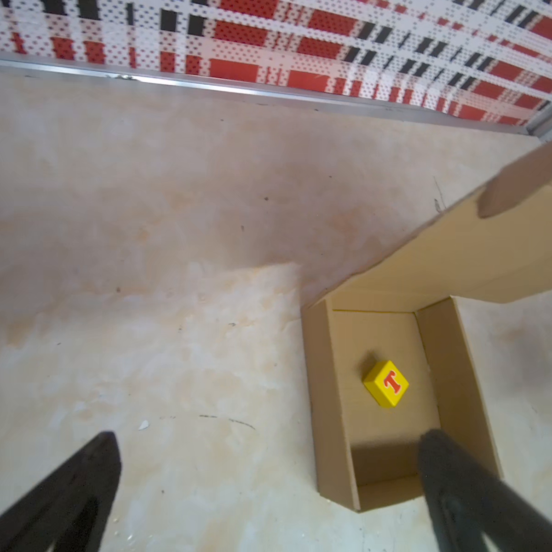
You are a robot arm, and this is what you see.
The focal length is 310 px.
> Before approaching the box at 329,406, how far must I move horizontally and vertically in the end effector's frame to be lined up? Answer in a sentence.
The sideways and vertical offset from the gripper's axis to the box at 329,406 is 5.0 centimetres to the right and 11.5 centimetres down.
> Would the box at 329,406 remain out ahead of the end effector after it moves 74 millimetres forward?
Yes
